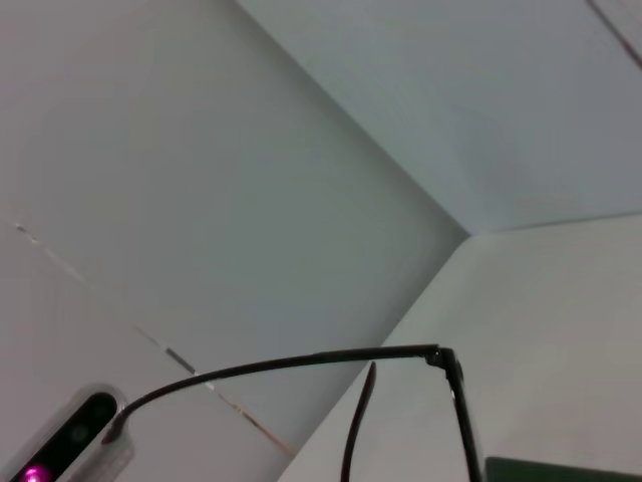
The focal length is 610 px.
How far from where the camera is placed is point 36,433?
67.3cm

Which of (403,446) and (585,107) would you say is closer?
(585,107)

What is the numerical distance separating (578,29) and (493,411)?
316mm

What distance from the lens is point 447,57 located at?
0.55 meters

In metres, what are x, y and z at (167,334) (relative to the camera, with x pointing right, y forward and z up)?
(-0.188, 0.714, -0.107)

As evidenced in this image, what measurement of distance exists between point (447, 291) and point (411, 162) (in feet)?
0.57

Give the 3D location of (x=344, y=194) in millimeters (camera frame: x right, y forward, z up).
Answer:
(22, 782, 63)

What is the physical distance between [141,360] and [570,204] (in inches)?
19.70

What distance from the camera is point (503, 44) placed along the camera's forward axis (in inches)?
19.33

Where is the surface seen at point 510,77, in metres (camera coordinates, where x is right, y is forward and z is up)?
(0.155, 0.519, 0.140)

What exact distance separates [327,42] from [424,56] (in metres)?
0.14

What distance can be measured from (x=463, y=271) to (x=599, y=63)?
38.2cm

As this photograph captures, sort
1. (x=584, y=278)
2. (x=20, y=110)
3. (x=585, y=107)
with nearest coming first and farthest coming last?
1. (x=585, y=107)
2. (x=584, y=278)
3. (x=20, y=110)

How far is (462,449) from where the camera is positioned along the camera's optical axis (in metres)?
0.53

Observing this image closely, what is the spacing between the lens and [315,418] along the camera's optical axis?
77.4 centimetres

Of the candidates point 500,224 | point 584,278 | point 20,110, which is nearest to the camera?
point 584,278

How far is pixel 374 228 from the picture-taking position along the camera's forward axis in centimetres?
79.7

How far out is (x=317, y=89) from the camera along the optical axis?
76.4 centimetres

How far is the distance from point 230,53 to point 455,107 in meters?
0.29

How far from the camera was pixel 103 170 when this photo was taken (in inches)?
27.09

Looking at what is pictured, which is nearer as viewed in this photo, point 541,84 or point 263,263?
point 541,84

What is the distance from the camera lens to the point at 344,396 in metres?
0.79

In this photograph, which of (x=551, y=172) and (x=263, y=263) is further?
(x=263, y=263)
